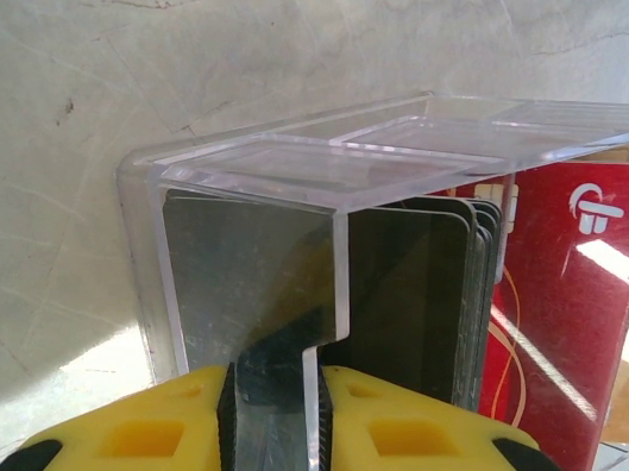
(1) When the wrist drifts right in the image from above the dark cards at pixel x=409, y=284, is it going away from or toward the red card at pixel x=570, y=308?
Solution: Toward
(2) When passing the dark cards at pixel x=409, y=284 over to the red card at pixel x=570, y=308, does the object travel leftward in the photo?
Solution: No
